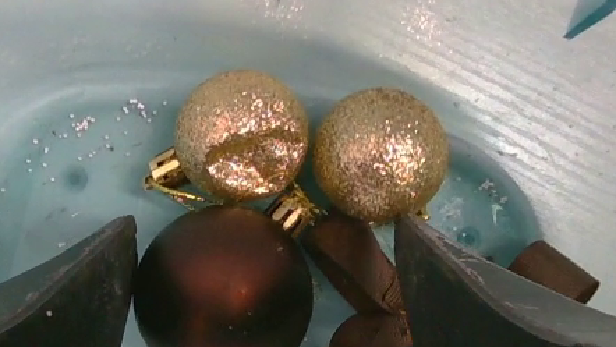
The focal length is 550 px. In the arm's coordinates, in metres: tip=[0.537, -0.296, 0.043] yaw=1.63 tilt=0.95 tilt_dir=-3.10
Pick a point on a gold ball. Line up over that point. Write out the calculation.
Gold ball: pixel (381, 145)
Going straight down, the gripper lands at: (265, 227)
Gap right in the picture ≈ 0.031 m
Gap up in the picture ≈ 0.022 m
Picture right, in the arm's axes = (cos(yaw), sin(yaw)) = (cos(1.63), sin(1.63)) = (-0.059, 0.998)
Picture up, in the arm's axes = (-sin(yaw), cos(yaw)) = (-0.998, -0.059)
Move = gap right × picture right + gap up × picture up = 0.031 × (-0.059, 0.998) + 0.022 × (-0.998, -0.059) = (-0.024, 0.030) m
New position = tip + move = (0.537, -0.296) + (-0.024, 0.030) = (0.513, -0.266) m
Distance to move = √((-0.024)² + 0.030²) = 0.038 m
Lined up already (within 0.02 m)? 0.038 ≥ 0.02, so no
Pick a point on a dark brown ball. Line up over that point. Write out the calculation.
Dark brown ball: pixel (222, 290)
Going straight down, the gripper lands at: (265, 227)
Gap right in the picture ≈ -0.011 m
Gap up in the picture ≈ -0.013 m
Picture right, in the arm's axes = (cos(yaw), sin(yaw)) = (cos(1.63), sin(1.63)) = (-0.059, 0.998)
Picture up, in the arm's axes = (-sin(yaw), cos(yaw)) = (-0.998, -0.059)
Move = gap right × picture right + gap up × picture up = -0.011 × (-0.059, 0.998) + (-0.013) × (-0.998, -0.059) = (0.014, -0.010) m
New position = tip + move = (0.537, -0.296) + (0.014, -0.010) = (0.551, -0.306) m
Distance to move = √(0.014² + (-0.010)²) = 0.017 m
Lined up already (within 0.02 m)? 0.017 < 0.02, so yes
